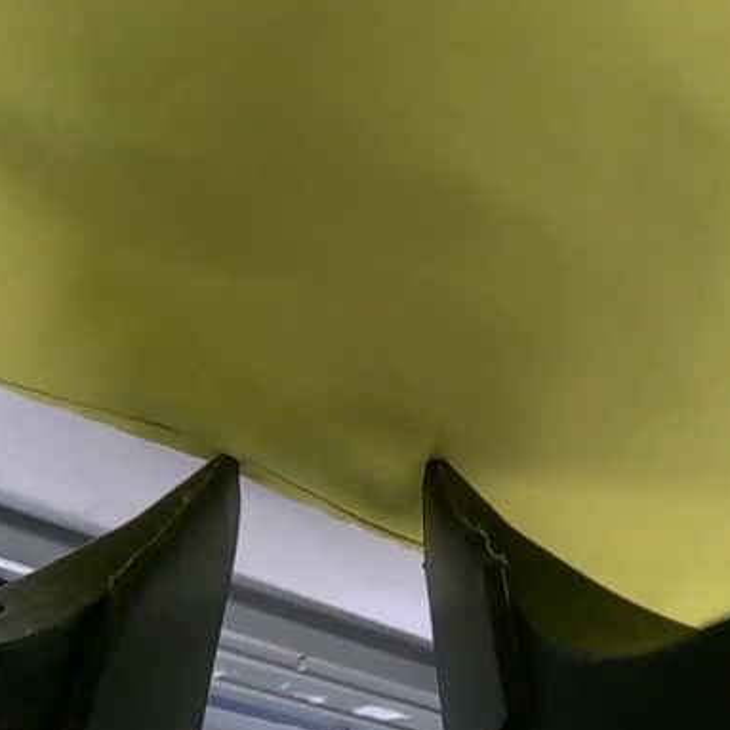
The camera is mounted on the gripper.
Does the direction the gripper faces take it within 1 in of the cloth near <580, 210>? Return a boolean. False
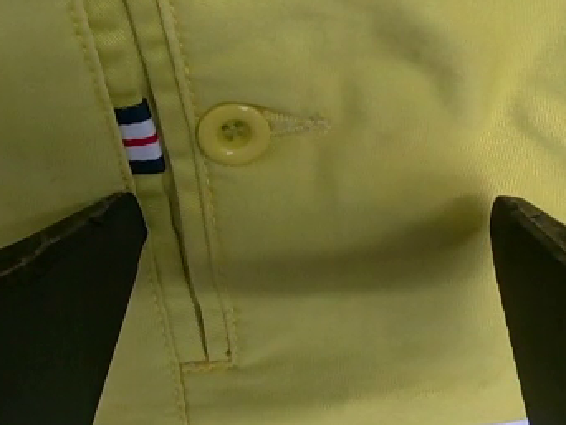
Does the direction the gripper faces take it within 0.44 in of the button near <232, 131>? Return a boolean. False
